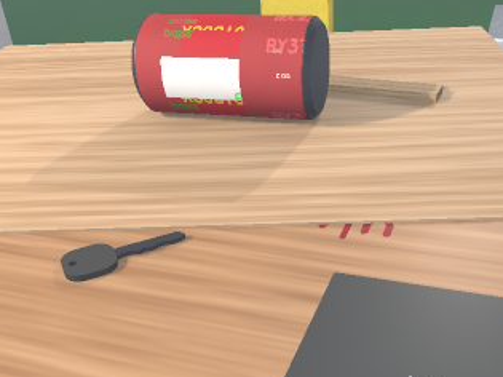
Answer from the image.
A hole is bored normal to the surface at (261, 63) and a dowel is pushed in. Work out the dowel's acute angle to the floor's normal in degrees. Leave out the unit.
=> 69
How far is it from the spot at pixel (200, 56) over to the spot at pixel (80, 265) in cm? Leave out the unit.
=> 17.6
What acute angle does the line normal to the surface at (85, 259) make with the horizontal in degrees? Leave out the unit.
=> 89
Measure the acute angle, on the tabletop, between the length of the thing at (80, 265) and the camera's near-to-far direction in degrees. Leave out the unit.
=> 69
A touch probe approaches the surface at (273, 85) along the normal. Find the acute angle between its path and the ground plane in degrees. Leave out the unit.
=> 2
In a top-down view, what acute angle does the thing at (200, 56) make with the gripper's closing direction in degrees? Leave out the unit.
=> 15
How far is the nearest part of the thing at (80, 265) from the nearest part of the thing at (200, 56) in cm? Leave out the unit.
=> 13.3
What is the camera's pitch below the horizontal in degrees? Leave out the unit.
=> 27
